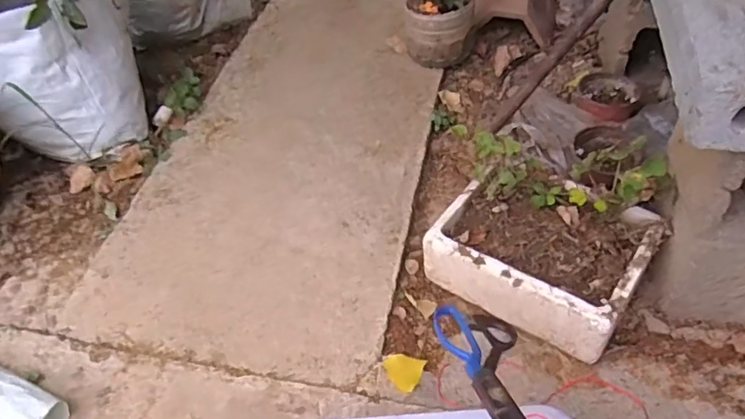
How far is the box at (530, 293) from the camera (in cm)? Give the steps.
Endpoints: (446, 208), (629, 304)
Actual size: about 33.2 cm
Apparent size = sqrt((629 - 446)^2 + (304 - 208)^2) = 207 px
Focal length: about 560 px
Distance from the camera = focal length * actual size / apparent size = 560 * 33.2 / 207 = 89.8 cm
